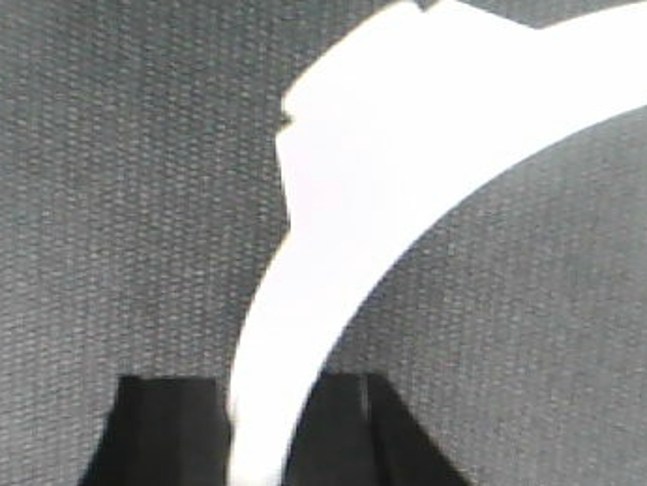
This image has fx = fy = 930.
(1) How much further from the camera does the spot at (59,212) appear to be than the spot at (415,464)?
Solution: About 3.4 inches further away.
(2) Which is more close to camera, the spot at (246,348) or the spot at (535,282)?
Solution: The spot at (246,348) is closest.
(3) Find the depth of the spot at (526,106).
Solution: 4.3 inches or so.
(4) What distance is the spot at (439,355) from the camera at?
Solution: Around 7.6 inches.
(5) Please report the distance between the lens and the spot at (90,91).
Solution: Looks like 6.9 inches.
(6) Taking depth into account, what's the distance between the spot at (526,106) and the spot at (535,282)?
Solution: Approximately 3.5 inches.
